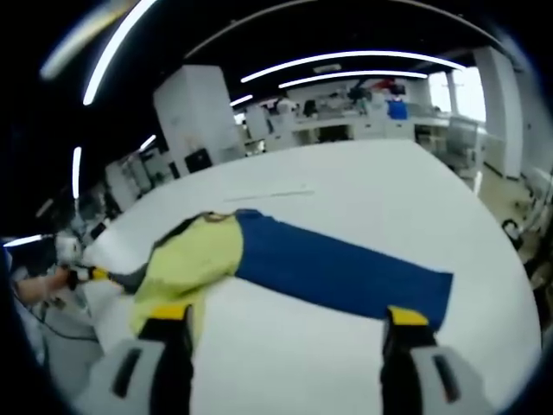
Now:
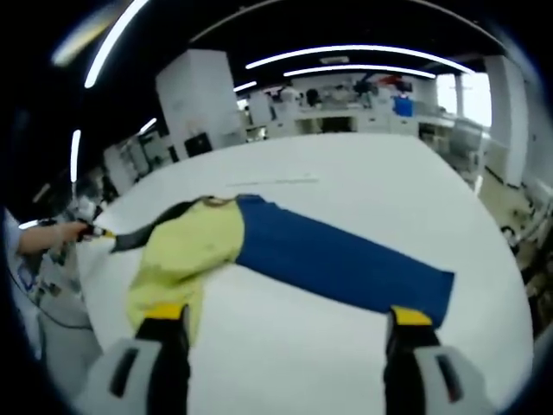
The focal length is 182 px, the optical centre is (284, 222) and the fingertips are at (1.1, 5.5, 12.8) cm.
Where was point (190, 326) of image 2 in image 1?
[193, 329]
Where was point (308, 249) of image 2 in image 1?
[304, 260]
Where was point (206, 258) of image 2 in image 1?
[206, 272]
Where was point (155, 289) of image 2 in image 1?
[159, 302]
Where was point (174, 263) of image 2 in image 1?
[176, 277]
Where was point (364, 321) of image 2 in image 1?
[362, 327]
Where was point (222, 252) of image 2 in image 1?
[221, 266]
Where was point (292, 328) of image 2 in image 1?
[291, 336]
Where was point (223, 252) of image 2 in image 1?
[222, 265]
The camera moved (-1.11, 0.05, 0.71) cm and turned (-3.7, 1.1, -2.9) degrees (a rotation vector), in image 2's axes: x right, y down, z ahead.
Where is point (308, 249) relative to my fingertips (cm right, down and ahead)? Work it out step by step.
In image 1: (304, 260)
Lens distortion: small
With the camera's turn undone = (304, 260) rotated by (3.7, -1.1, 2.9) degrees = (299, 249)
Disparity in x = 299 - 308 = -9 px, too small to triangulate
Depth ~ 26.5 cm
Right of the camera = (x - centre x) * depth / focal length = (308 - 284) * 26.5 / 182 = 3.5 cm
Down from the camera = (y - centre y) * depth / focal length = (249 - 222) * 26.5 / 182 = 3.9 cm
Offset = (right, down, depth) - fingertips = (3.5, 3.9, 26.5) - (1.1, 5.5, 12.8) = (2.4, -1.6, 13.7) cm
Between the fingers? no
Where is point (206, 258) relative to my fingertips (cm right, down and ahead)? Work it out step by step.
In image 1: (206, 272)
Lens distortion: small
With the camera's turn undone = (206, 272) rotated by (3.7, -1.1, 2.9) degrees = (201, 256)
Disparity in x = 201 - 206 = -5 px, too small to triangulate
Depth ~ 26.4 cm
Right of the camera ~ -12.4 cm
Down from the camera ~ 5.7 cm
Offset = (right, down, depth) - fingertips = (-12.4, 5.7, 26.4) - (1.1, 5.5, 12.8) = (-13.5, 0.2, 13.6) cm
Between the fingers? no
